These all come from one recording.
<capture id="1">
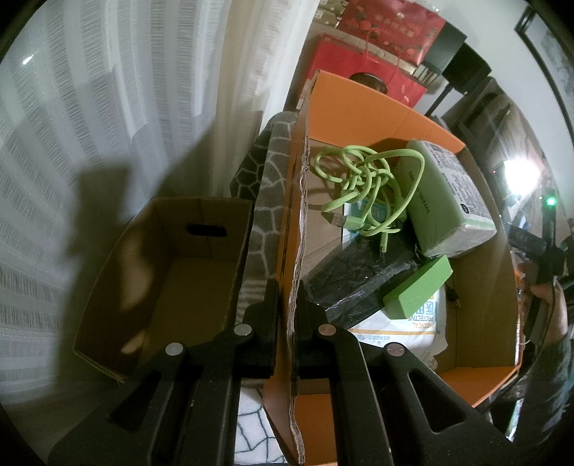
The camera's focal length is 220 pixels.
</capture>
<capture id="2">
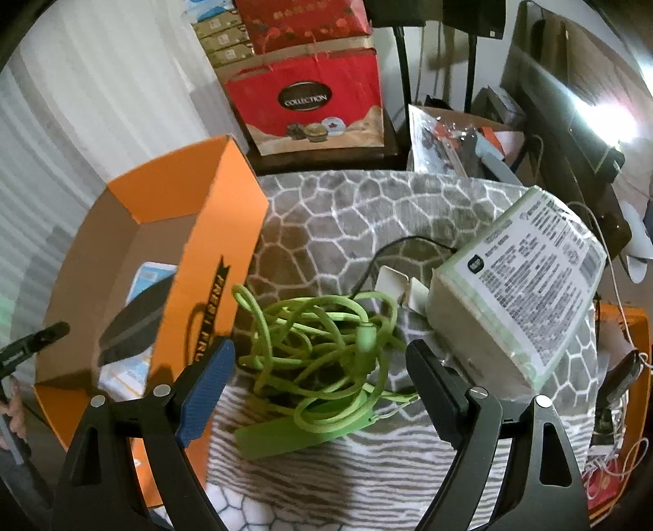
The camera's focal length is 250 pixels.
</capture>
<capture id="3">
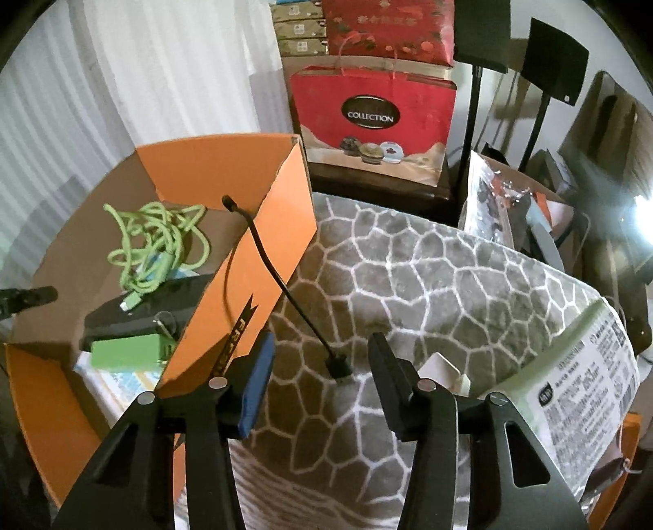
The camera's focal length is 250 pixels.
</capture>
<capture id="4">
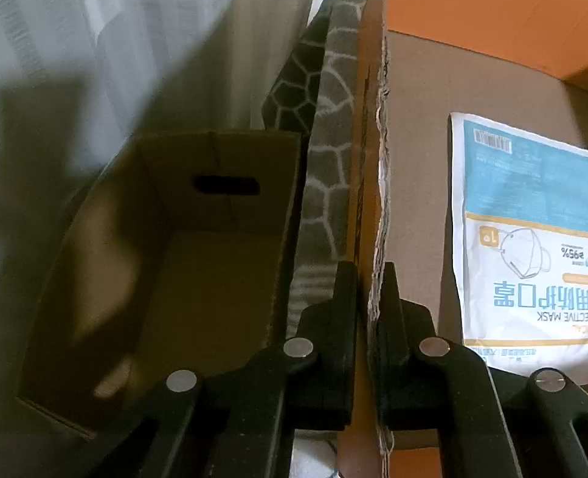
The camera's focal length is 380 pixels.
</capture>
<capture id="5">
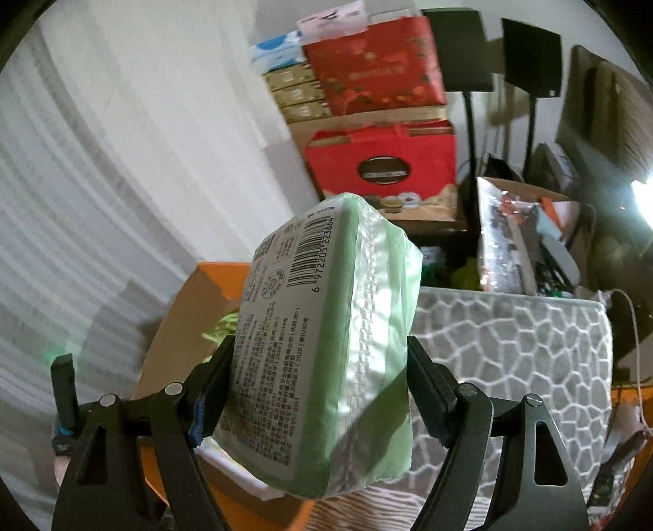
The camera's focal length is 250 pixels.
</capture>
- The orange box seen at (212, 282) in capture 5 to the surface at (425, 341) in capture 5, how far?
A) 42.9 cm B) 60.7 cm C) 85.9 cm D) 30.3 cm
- D) 30.3 cm
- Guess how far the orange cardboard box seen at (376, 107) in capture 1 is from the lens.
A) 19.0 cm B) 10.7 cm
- A) 19.0 cm
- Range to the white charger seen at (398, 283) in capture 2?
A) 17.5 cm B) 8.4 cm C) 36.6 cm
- A) 17.5 cm
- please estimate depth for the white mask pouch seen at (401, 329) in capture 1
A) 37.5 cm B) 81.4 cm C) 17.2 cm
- C) 17.2 cm
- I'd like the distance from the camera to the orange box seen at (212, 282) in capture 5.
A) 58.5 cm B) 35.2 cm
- B) 35.2 cm
